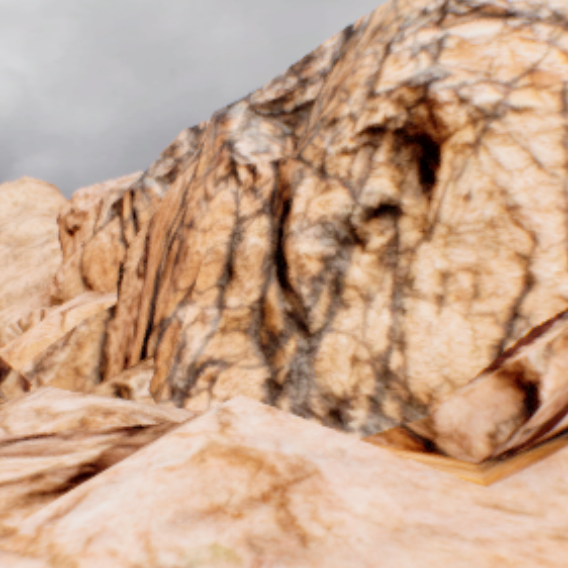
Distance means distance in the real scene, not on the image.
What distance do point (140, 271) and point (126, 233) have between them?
10.5m

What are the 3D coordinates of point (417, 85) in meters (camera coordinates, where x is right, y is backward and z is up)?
(3.00, -15.90, 4.58)

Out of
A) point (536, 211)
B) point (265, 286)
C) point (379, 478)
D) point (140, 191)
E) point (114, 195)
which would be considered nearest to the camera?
point (379, 478)

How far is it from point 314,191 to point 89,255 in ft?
78.6

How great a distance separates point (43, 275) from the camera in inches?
1613

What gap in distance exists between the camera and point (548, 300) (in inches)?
517

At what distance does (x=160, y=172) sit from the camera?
35460 mm

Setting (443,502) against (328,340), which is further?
(328,340)

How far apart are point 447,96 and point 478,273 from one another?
425 cm

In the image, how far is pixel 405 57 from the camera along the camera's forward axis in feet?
54.0

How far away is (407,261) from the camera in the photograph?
14.7 metres

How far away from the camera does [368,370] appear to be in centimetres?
1414

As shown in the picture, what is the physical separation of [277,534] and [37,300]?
126 feet

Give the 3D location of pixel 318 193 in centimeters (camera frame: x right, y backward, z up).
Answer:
(73, -1578, 213)

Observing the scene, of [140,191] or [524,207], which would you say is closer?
[524,207]

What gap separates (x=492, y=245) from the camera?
1402cm

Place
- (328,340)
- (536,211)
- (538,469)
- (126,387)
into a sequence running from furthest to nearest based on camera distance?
(126,387), (328,340), (536,211), (538,469)

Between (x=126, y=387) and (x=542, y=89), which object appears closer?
(x=542, y=89)

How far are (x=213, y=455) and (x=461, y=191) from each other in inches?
450

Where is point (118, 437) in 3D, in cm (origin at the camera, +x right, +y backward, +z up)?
(-158, -590, -146)

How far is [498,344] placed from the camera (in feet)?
44.0

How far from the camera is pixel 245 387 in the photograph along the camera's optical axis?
1531 centimetres

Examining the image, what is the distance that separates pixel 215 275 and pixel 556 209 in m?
8.05
